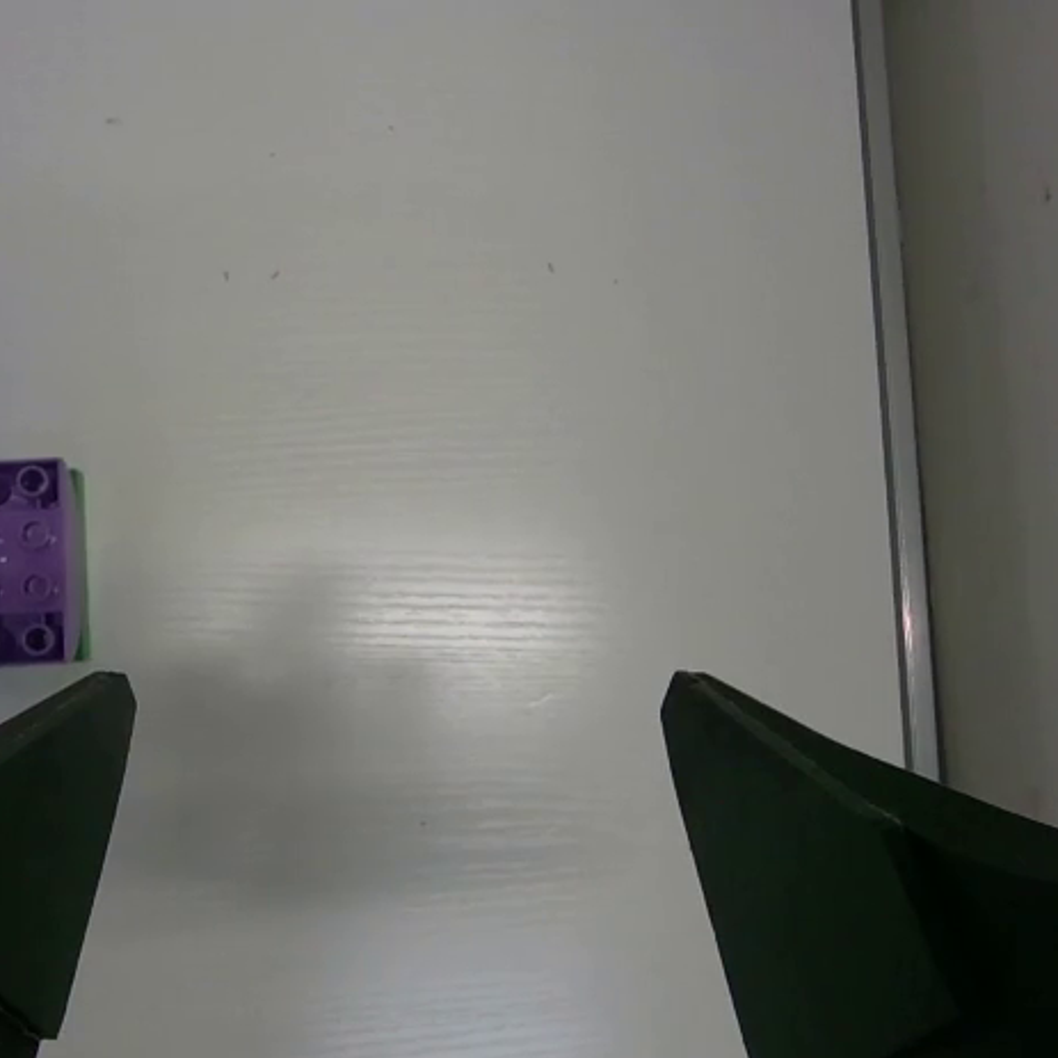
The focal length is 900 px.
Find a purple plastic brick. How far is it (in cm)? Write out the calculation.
Position in the image: (21, 558)
Edge pixels: (18, 463), (24, 664)
Apparent size = √((24 - 18)² + (664 - 463)²) = 201 px
Real size ≈ 6.1 cm
Depth = focal length · real size / apparent size = 900 · 6.1 / 201 = 27.3 cm
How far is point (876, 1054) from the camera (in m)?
0.08
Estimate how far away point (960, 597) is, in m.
0.34
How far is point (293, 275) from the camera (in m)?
0.31
